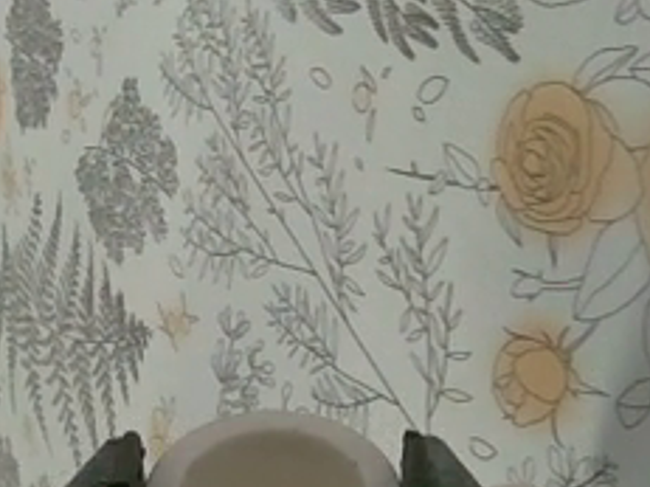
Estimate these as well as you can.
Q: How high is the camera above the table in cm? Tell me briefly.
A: The camera is at 14.1 centimetres.
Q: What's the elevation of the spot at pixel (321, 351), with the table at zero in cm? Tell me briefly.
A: It's 0.0 centimetres up.
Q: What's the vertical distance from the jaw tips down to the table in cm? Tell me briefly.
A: The tips are 6.6 centimetres up.
